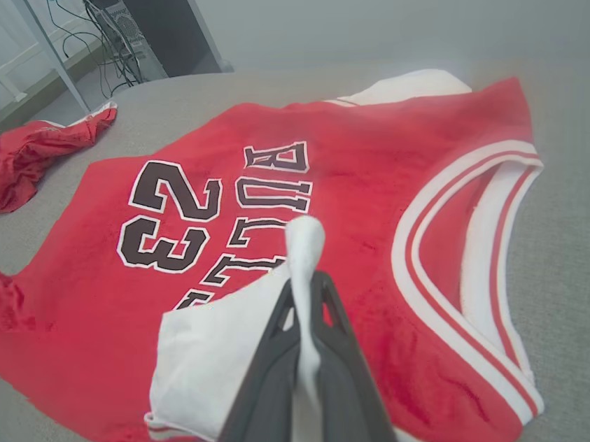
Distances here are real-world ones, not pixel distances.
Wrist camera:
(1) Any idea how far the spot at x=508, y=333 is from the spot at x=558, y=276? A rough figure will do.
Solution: Around 0.04 meters
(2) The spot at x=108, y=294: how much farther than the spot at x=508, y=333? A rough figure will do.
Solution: Around 0.10 meters
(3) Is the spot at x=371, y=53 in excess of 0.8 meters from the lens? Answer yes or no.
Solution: No
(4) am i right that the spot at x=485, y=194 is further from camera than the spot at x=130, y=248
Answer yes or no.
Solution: No
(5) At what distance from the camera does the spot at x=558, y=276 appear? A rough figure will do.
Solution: Around 0.17 meters
